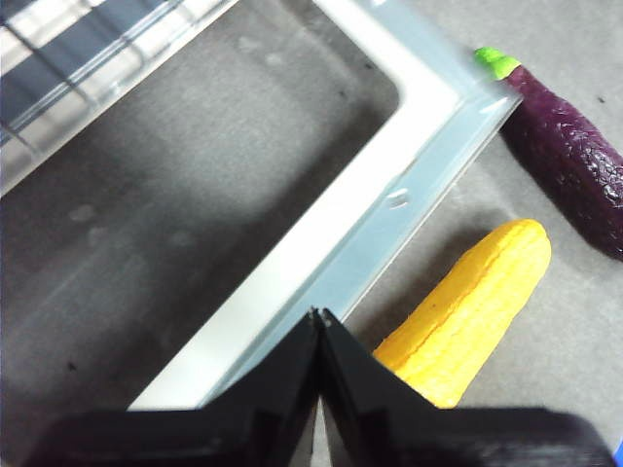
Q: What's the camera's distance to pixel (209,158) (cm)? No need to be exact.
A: 23 centimeters
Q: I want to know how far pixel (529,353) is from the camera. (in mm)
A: 251 millimeters
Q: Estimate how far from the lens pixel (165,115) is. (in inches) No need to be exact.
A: 9 inches
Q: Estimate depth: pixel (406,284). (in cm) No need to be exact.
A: 24 centimeters
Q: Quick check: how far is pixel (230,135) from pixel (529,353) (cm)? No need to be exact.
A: 20 centimeters
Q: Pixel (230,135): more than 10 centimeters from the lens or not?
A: yes
